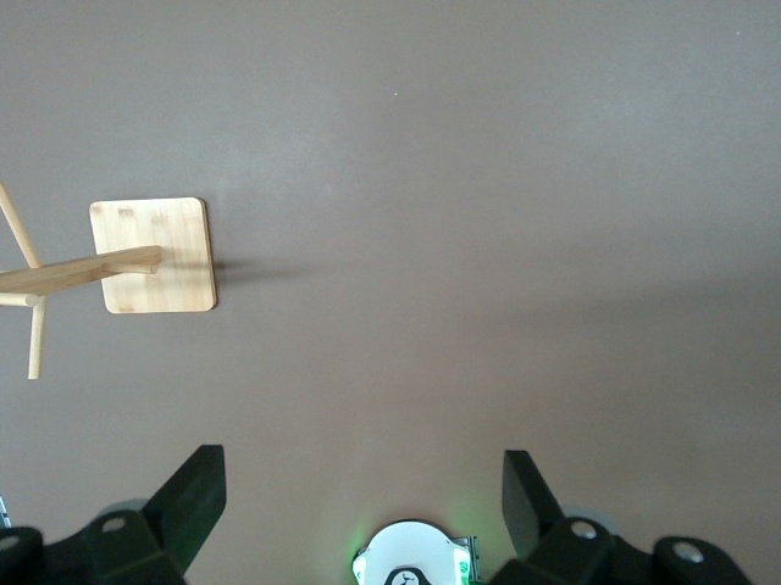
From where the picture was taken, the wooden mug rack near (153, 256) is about 64.1 centimetres away.
